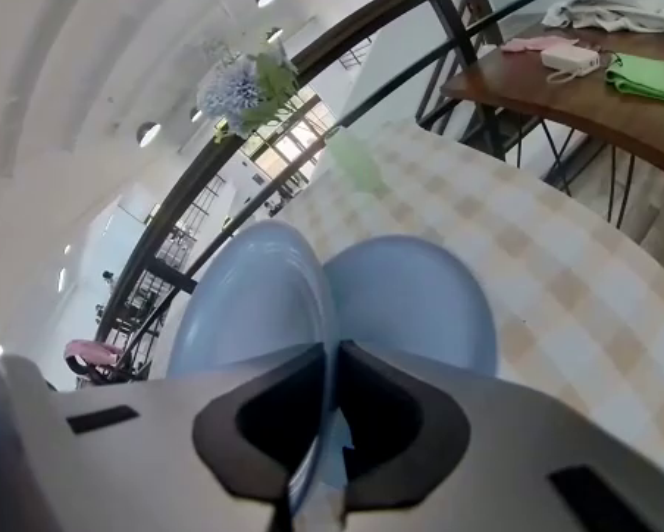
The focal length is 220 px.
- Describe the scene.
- A gripper holds a blue plate up at an angle, with another blue plate behind it on a table with a checked covering. A dark railing runs past the table, with blue-purple flowers near it. On the right is a brown wooden surface with a green cloth and a small white object, and the background is a bright indoor space.
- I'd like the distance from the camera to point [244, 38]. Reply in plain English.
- I'd say 3844 mm.
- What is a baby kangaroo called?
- A joey
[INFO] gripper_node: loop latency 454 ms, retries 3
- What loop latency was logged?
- The logged loop latency was 454 ms.
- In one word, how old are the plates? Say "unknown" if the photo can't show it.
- Unknown
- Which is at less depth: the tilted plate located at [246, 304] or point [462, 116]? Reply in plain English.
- The tilted plate located at [246, 304], it seems.
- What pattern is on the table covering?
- It has a beige and white checked pattern.
